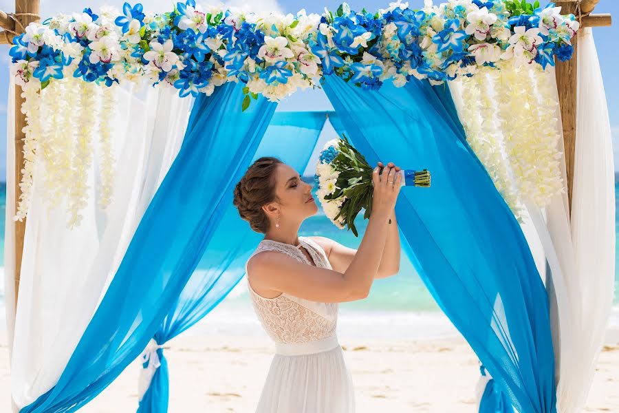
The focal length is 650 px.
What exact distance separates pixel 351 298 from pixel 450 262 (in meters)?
0.49

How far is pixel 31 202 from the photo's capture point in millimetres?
2768

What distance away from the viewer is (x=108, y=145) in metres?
2.78

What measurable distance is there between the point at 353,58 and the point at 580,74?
2.97ft

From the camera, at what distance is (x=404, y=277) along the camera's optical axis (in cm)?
1305

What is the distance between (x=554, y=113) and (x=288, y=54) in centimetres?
105

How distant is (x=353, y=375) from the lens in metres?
6.64

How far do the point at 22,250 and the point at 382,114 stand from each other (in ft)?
5.78

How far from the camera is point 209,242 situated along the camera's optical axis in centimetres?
287

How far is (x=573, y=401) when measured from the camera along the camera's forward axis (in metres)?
2.40

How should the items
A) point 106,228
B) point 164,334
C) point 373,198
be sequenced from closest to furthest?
point 373,198
point 106,228
point 164,334

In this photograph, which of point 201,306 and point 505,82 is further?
point 201,306

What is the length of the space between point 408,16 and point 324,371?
137cm

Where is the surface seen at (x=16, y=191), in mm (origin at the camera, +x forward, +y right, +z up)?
(2977, -1333, 71)

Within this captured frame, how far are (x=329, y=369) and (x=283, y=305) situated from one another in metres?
0.32

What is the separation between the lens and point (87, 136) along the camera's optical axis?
275 centimetres

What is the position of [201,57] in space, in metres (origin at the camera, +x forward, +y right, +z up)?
(2.44, -0.40, 0.56)

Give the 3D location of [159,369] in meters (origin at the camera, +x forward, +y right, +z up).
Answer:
(3.22, -0.74, -0.80)

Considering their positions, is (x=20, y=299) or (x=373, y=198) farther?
(x=20, y=299)

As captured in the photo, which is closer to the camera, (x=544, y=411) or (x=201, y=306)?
(x=544, y=411)

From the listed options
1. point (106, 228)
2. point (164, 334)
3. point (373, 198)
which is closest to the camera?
point (373, 198)

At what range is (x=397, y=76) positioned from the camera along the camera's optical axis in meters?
2.41

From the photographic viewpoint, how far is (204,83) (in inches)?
100.0
